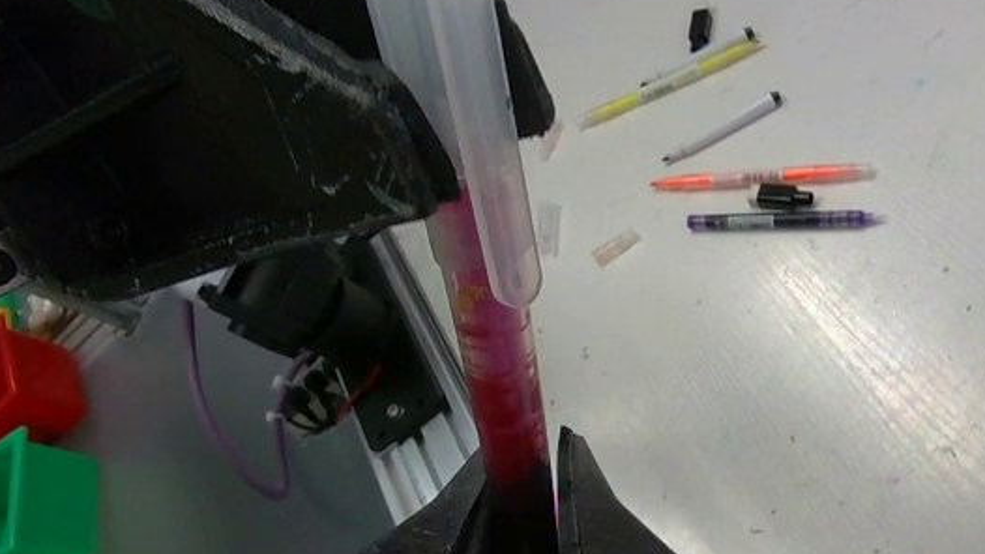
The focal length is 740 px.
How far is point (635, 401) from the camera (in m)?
0.471
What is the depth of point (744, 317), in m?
0.455
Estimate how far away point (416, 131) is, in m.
0.073
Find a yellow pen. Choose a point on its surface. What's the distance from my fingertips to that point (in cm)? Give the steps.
Where the fingertips would meet: at (535, 449), depth ≈ 14.9 cm
Yellow pen: at (740, 47), depth ≈ 52.2 cm
Forward = object depth - fingertip depth = 52.2 - 14.9 = 37.3 cm
Right of the fingertips ≈ 13.3 cm
Down from the fingertips ≈ -24.0 cm
Distance = √(forward² + right² + down²) = √(37.3² + 13.3² + (-24.0)²) = 46.3 cm
